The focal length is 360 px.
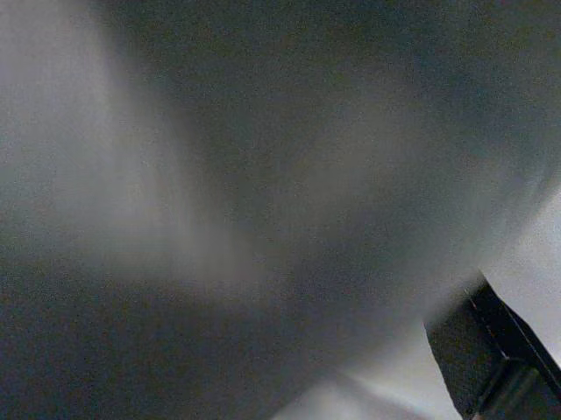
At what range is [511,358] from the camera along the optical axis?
0.071 meters
